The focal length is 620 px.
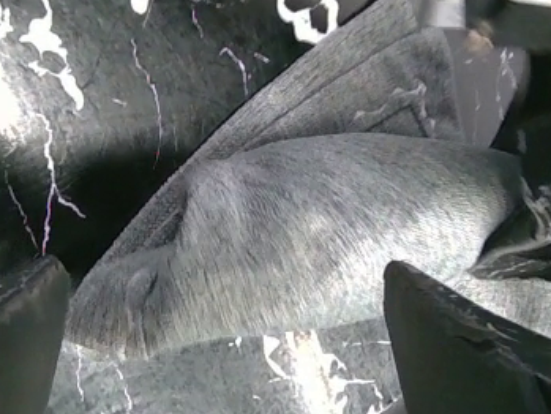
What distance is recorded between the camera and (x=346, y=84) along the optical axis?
0.758 feet

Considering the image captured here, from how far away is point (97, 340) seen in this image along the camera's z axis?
0.559ft

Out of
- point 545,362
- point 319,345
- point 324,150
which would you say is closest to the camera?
point 545,362

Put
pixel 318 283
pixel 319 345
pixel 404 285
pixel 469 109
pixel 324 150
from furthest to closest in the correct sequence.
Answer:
pixel 469 109, pixel 319 345, pixel 324 150, pixel 318 283, pixel 404 285

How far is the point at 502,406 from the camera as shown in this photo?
91 millimetres

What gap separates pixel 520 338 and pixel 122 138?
12.5cm

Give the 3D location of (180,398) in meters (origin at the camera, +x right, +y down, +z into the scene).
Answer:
(-0.033, 0.066, 0.211)

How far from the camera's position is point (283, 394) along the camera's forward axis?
9.47 inches

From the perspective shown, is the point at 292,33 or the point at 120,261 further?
the point at 292,33

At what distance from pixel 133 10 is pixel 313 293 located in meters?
0.098

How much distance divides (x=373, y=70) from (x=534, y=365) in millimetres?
167

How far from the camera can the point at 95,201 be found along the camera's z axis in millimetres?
180

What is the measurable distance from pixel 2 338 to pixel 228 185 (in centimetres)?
9.1

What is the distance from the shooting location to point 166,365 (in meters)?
0.206

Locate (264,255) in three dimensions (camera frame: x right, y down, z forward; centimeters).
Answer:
(-0.3, 1.3, 17.4)

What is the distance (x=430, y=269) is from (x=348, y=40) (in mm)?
88

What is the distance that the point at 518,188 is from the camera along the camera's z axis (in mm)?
219

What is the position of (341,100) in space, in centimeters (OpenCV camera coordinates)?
(2.4, -4.0, 23.1)

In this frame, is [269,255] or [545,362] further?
[269,255]

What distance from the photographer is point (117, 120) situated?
0.591 ft

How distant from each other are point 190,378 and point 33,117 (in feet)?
0.338

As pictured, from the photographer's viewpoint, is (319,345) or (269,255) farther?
(319,345)

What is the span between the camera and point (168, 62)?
0.613ft
